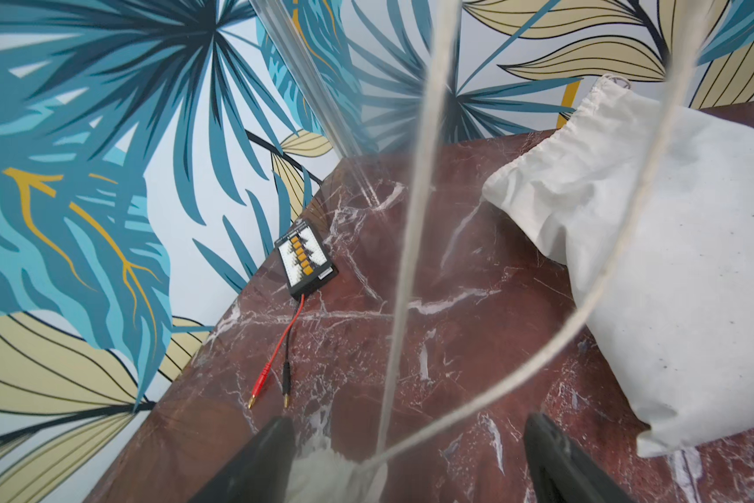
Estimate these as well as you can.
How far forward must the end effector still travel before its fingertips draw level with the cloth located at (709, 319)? Estimated 0.068 metres.
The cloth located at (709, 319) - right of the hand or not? yes
